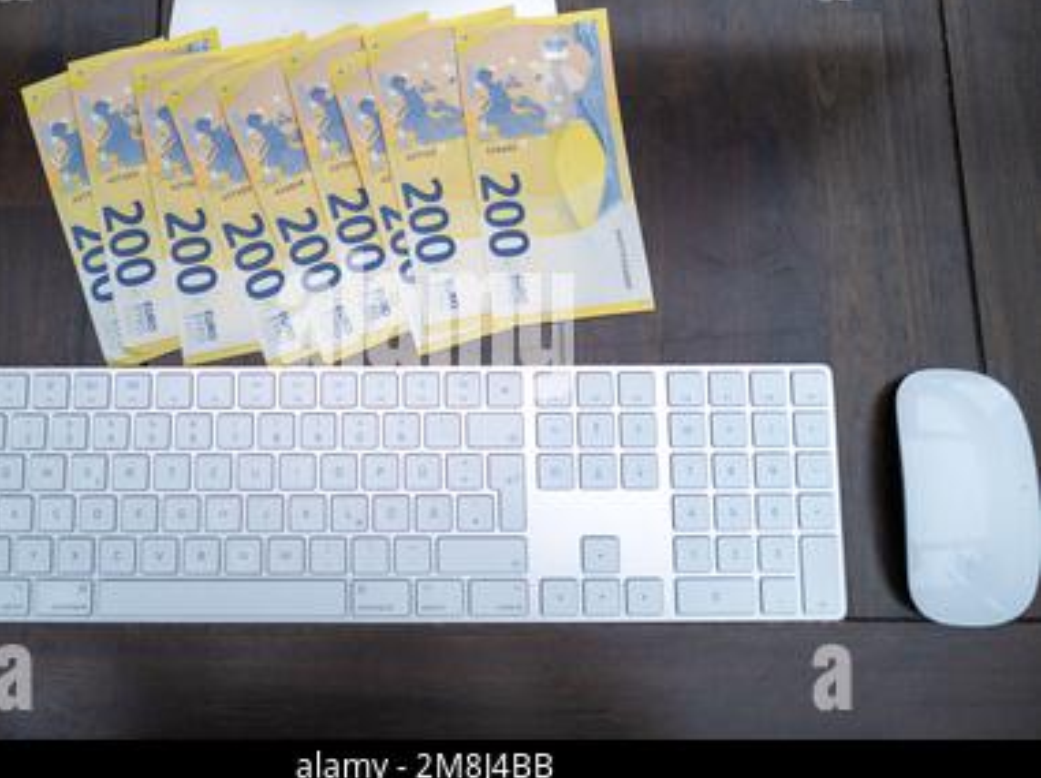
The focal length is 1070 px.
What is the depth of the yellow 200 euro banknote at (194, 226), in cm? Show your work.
Edge pixels: (178, 56), (217, 362)
Physical span ≈ 20.4 cm
Span in the image = √((217 − 178)² + (362 − 56)²) = 308 px
Depth = focal length × physical span / span in the image = 1070 × 20.4 / 308 = 70.9 cm
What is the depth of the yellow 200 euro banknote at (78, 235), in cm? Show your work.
Edge pixels: (42, 80), (113, 363)
Physical span ≈ 19.4 cm
Span in the image = √((113 − 42)² + (363 − 80)²) = 292 px
Depth = focal length × physical span / span in the image = 1070 × 19.4 / 292 = 71.1 cm
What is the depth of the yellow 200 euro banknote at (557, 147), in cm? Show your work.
Edge pixels: (531, 16), (575, 319)
Physical span ≈ 20.2 cm
Span in the image = √((575 − 531)² + (319 − 16)²) = 306 px
Depth = focal length × physical span / span in the image = 1070 × 20.2 / 306 = 70.6 cm
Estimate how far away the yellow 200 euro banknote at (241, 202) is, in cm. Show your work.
Edge pixels: (235, 48), (278, 363)
Physical span ≈ 21.1 cm
Span in the image = √((278 − 235)² + (363 − 48)²) = 318 px
Depth = focal length × physical span / span in the image = 1070 × 21.1 / 318 = 71.0 cm
